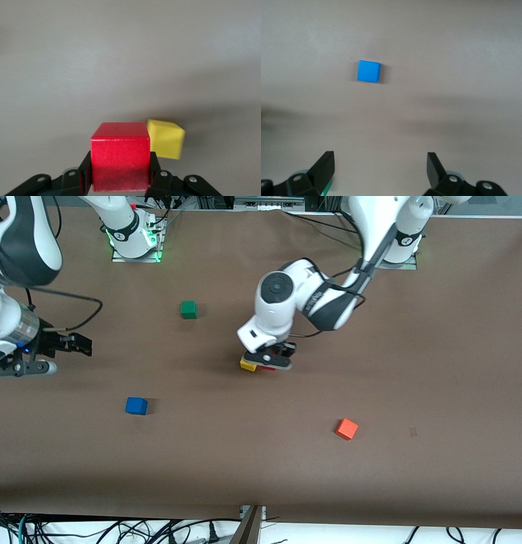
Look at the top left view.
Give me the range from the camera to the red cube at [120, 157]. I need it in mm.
Somewhere near 132 mm.
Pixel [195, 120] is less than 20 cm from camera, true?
no
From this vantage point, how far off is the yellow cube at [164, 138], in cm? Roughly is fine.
About 24 cm from the camera.
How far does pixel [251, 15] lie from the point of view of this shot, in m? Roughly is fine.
That's 0.28 m.
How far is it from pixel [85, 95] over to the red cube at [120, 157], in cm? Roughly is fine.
Best guess: 18 cm.
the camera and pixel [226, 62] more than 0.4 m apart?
no
